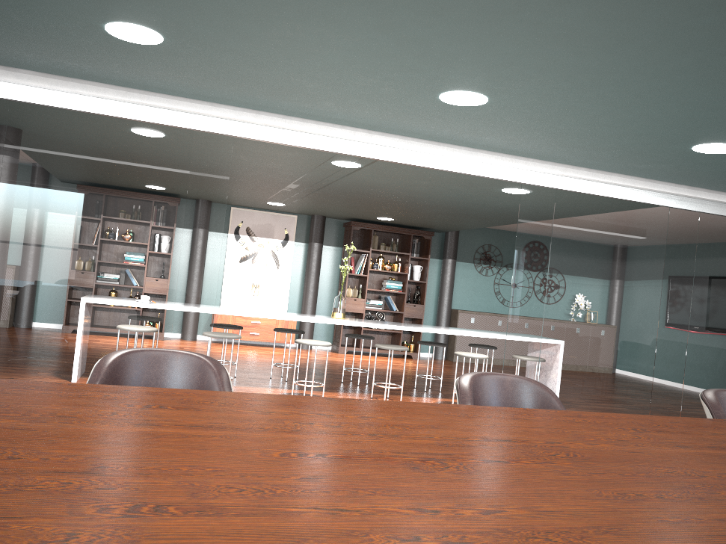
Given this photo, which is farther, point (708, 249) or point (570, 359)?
point (708, 249)

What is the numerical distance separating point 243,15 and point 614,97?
173 centimetres

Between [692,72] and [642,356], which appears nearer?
[692,72]

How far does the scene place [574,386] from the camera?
4.83 m

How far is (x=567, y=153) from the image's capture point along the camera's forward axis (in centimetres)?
432

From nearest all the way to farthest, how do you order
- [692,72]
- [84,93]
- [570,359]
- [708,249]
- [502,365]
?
[692,72] < [84,93] < [570,359] < [708,249] < [502,365]

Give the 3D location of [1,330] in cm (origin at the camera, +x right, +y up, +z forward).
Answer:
(-205, -33, 376)

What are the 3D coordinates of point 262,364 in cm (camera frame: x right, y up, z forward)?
(-118, -108, 777)

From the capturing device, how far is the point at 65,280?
3.85 m

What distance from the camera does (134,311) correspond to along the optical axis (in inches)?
156

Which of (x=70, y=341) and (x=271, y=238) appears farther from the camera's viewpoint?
(x=271, y=238)

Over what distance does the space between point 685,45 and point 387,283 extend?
7836mm

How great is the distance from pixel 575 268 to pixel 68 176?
344cm

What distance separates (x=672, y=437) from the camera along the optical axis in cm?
185

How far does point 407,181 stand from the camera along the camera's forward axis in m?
6.11

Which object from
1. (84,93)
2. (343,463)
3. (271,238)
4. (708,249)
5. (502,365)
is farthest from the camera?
(502,365)

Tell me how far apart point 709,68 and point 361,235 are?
788 centimetres

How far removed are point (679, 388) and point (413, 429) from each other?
4.22m

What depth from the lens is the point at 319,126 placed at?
13.7ft

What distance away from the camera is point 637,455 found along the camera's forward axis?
156 cm

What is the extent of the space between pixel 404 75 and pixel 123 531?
8.66 feet

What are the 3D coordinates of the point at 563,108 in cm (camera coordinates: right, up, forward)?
(101, 82, 336)

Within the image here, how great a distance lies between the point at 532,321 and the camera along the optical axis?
4737 mm
